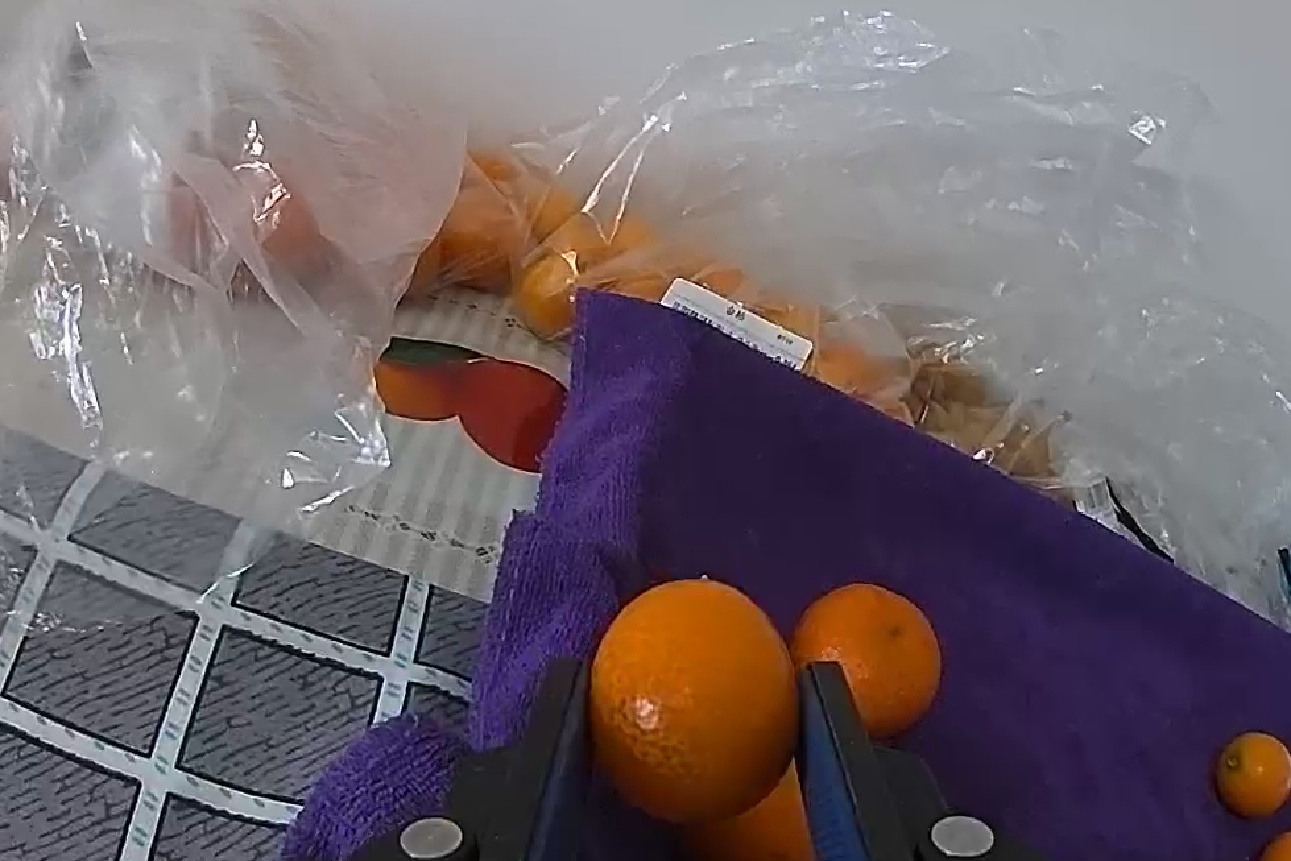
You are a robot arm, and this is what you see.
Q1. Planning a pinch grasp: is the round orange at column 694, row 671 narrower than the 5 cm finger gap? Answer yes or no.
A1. Yes.

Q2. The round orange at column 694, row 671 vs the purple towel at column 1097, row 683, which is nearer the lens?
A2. Should be the round orange.

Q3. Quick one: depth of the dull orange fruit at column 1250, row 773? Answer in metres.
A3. The camera is 0.233 m from the dull orange fruit at column 1250, row 773.

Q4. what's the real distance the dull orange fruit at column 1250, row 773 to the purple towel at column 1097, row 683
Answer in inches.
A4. About 2.9 in apart.

